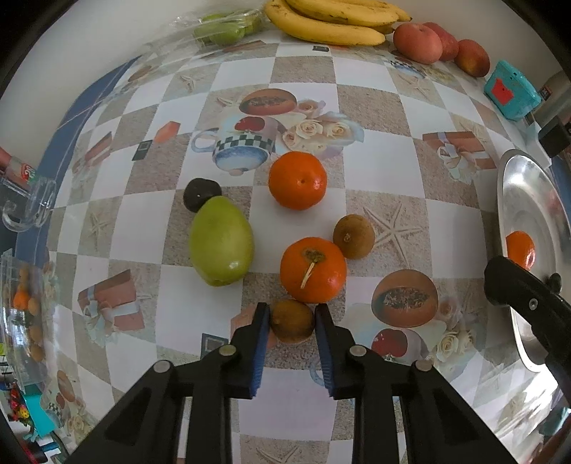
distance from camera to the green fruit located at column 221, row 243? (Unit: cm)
11.2
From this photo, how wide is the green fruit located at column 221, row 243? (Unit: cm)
3.8
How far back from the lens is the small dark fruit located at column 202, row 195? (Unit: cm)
13.6
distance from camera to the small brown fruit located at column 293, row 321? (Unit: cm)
11.5
